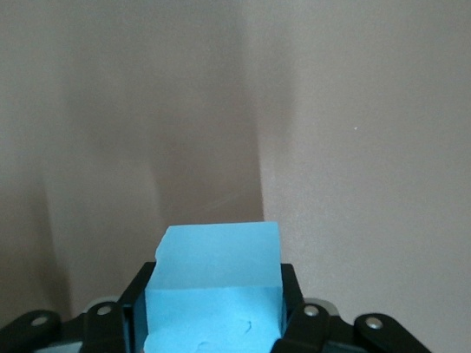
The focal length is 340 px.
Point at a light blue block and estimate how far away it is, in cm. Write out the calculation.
Position in the image: (213, 291)
Opposite edges: (146, 295), (281, 295)
Size in pixels = 281 - 146 = 135 px
Actual size: about 5.2 cm
Depth = focal length * actual size / size in pixels = 340 * 5.2 / 135 = 13.1 cm
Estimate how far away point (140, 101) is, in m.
0.218
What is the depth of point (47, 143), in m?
0.226
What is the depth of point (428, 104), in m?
0.214
